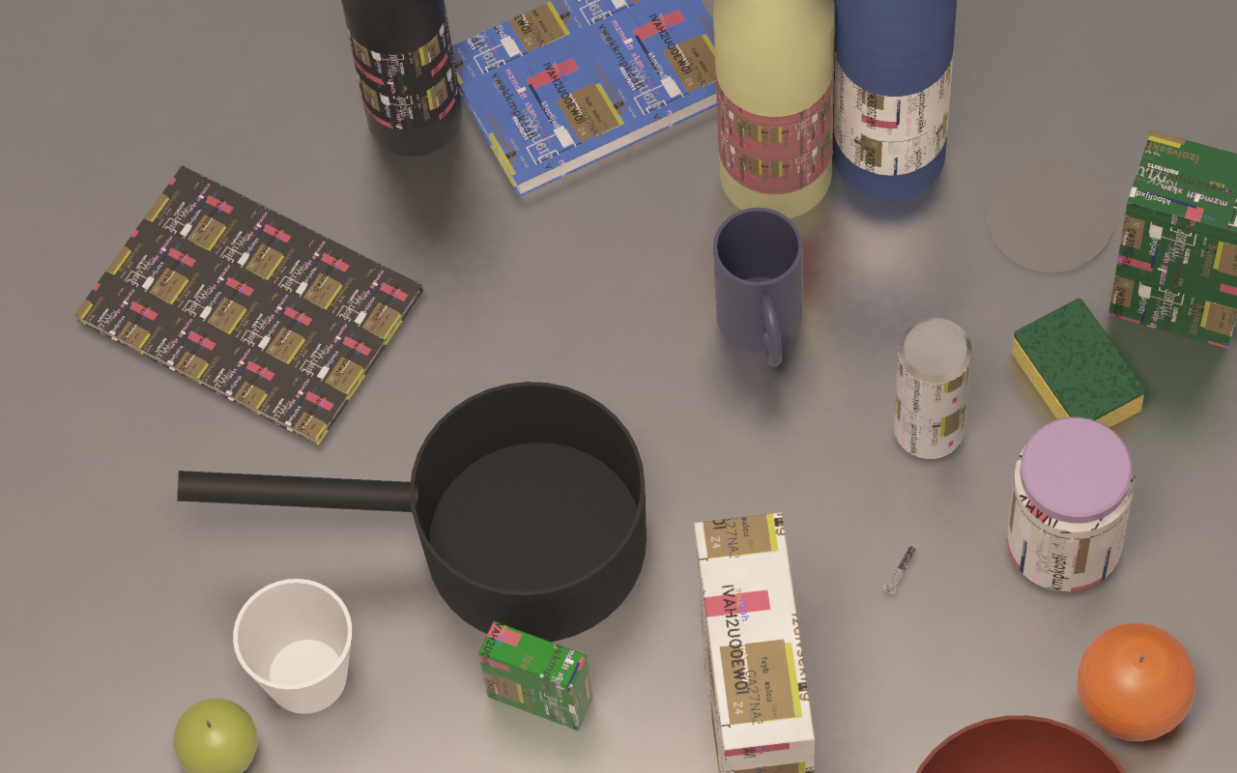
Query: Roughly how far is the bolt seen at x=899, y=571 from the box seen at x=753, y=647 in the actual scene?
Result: 0.29 meters
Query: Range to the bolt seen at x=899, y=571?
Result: 2.58 meters
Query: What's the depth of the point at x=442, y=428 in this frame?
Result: 2.56 meters
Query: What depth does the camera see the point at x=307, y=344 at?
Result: 2.68 meters
